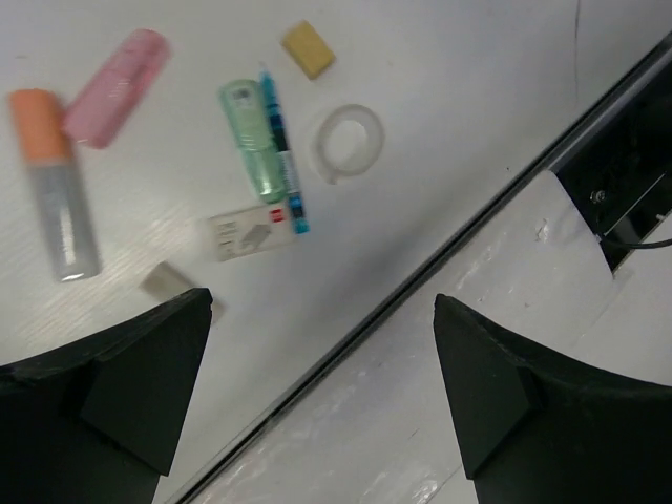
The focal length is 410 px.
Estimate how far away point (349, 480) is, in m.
0.32
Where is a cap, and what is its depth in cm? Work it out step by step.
Position in the image: (36, 109)
Opposite edges: (30, 89), (49, 161)
Size in pixels = √((49 - 30)² + (161 - 89)²) = 74 px
Physical size ≈ 4.3 cm
Distance = focal length · physical size / size in pixels = 410 · 4.3 / 74 = 23.8 cm
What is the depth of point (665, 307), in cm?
39.9
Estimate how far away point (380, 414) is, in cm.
32.2
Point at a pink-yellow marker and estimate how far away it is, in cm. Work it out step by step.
Position in the image: (103, 105)
Opposite edges: (78, 141), (153, 31)
Size in pixels = √((153 - 78)² + (141 - 31)²) = 133 px
Physical size ≈ 8.6 cm
Distance = focal length · physical size / size in pixels = 410 · 8.6 / 133 = 26.5 cm
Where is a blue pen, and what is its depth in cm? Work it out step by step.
Position in the image: (274, 114)
Opposite edges: (263, 68), (303, 232)
Size in pixels = √((303 - 263)² + (232 - 68)²) = 169 px
Physical size ≈ 11.9 cm
Distance = focal length · physical size / size in pixels = 410 · 11.9 / 169 = 28.9 cm
